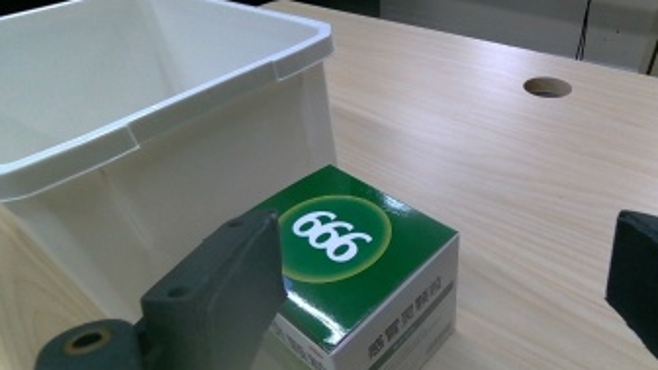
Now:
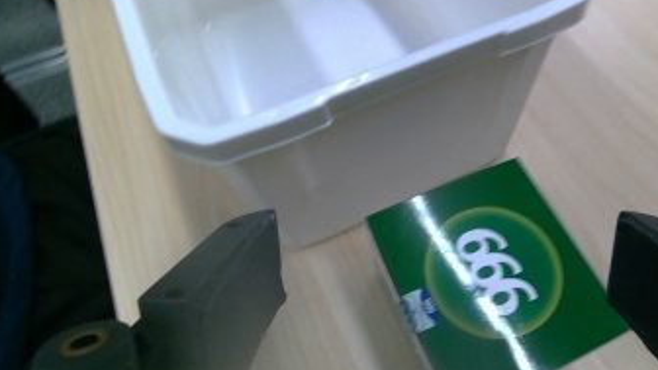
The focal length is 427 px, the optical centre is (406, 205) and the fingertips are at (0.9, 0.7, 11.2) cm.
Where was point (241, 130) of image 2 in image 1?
[41, 155]
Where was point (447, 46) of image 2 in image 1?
[227, 76]
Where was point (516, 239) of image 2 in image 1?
[343, 210]
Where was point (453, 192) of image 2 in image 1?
[278, 199]
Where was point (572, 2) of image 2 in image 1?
[318, 39]
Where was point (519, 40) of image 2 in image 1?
[289, 67]
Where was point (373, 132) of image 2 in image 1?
[191, 168]
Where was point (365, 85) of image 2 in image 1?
[163, 109]
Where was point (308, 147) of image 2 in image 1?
[125, 183]
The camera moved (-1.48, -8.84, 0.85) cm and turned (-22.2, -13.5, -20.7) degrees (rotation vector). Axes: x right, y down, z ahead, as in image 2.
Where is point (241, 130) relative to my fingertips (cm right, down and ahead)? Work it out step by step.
In image 1: (41, 155)
Lens distortion: small
Without the rotation = (41, 155) rotated by (22.2, 13.5, 20.7) degrees = (210, -123)
Shift in y = -123 - 130 = -253 px
Pixels from centre = -123 - 205 = -328 px
Depth = (focal length * move down - pixels from centre * move ahead) / shift = (427 * (-8.84) - (-328) * 0.85) / (-253) = (-3774.68 - (-278.8)) / (-253) = -3495.88 / (-253) = 13.8 cm
Right of the camera = (x - centre x) * depth / focal length = (241 - 406) * 13.8 / 427 = -5.3 cm
Down from the camera = (y - centre y) * depth / focal length = (130 - 205) * 13.8 / 427 = -2.4 cm
From the fingertips = (right, down, depth) - fingertips = (-5.3, -2.4, 13.8) - (0.9, 0.7, 11.2) = (-6.2, -3.1, 2.6) cm
Between the fingers? no
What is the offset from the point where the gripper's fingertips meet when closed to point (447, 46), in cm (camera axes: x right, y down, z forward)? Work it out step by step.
In image 1: (227, 76)
Lens distortion: small
Without the rotation = (227, 76) rotated by (22.2, 13.5, 20.7) degrees = (406, -174)
Shift in y = -174 - 46 = -220 px
Pixels from centre = -174 - 205 = -379 px
Depth = (focal length * move down - pixels from centre * move ahead) / shift = (427 * (-8.84) - (-379) * 0.85) / (-220) = (-3774.68 - (-322.15)) / (-220) = -3452.53 / (-220) = 15.7 cm
Right of the camera = (x - centre x) * depth / focal length = (447 - 406) * 15.7 / 427 = 1.5 cm
Down from the camera = (y - centre y) * depth / focal length = (46 - 205) * 15.7 / 427 = -5.8 cm
From the fingertips = (right, down, depth) - fingertips = (1.5, -5.8, 15.7) - (0.9, 0.7, 11.2) = (0.6, -6.5, 4.5) cm
Between the fingers? no
